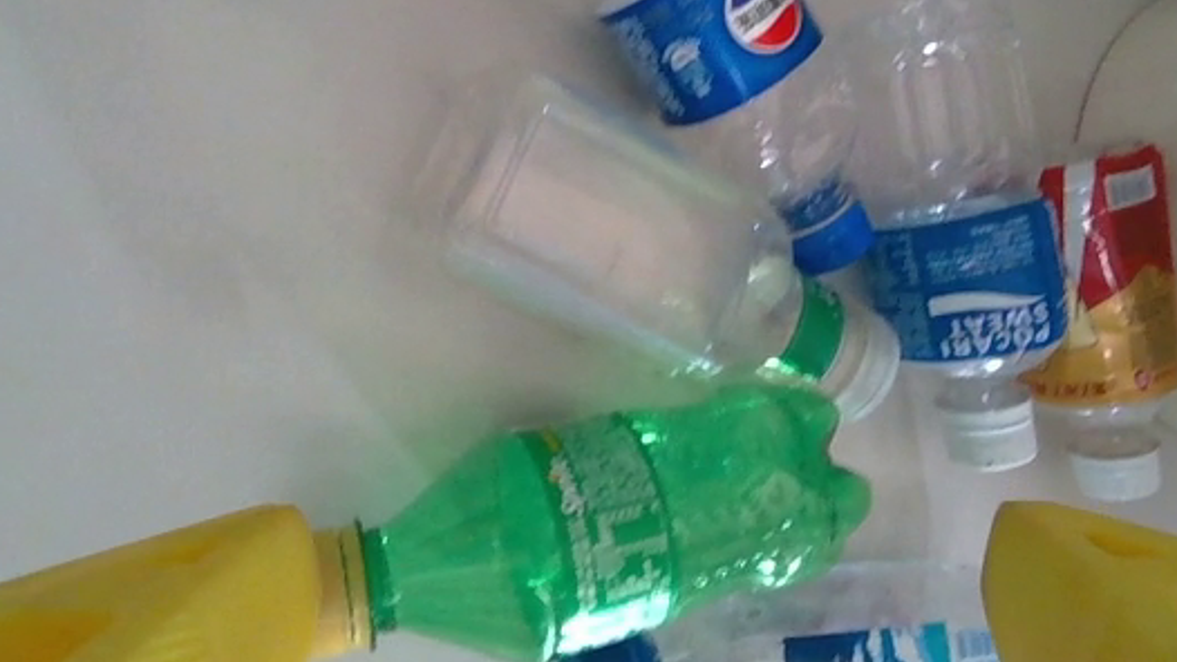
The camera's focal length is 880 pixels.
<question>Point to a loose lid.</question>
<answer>Not visible.</answer>
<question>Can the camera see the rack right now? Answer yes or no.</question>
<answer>No.</answer>
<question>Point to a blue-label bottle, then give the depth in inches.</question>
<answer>(958,247), 10.9 inches</answer>
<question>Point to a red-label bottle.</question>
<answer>(1104,291)</answer>
